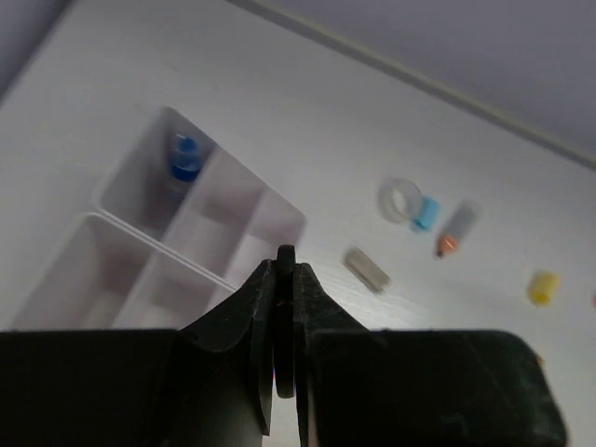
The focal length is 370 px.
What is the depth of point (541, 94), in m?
0.535
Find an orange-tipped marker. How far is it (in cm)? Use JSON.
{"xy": [458, 227], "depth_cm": 46.7}
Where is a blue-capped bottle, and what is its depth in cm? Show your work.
Location: (184, 160)
Endpoints: (170, 167), (200, 169)
Size in the image = √((200 − 170)² + (169 − 167)²) = 30 px
Physical size ≈ 2.3 cm
Depth = focal length × physical size / size in the image = 370 × 2.3 / 30 = 28.4 cm
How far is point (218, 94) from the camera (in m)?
0.436
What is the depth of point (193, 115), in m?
0.418
